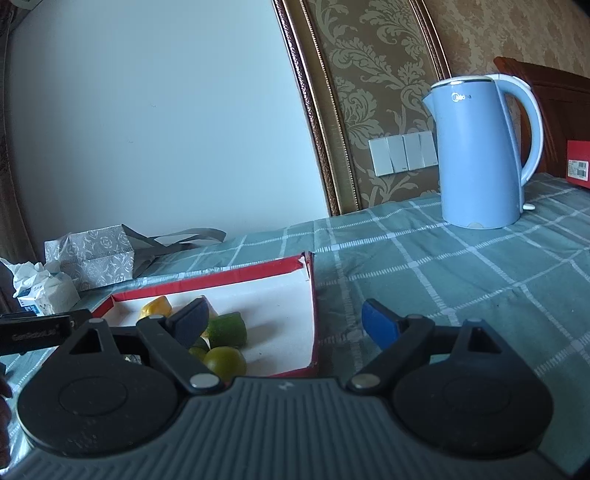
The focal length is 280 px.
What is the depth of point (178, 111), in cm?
67.5
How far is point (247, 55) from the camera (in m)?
0.611
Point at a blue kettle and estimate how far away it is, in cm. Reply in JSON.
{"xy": [479, 151], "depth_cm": 30.9}
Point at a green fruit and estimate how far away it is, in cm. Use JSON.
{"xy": [225, 362], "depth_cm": 18.6}
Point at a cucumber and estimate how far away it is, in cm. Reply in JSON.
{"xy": [227, 329], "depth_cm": 22.6}
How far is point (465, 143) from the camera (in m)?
0.321
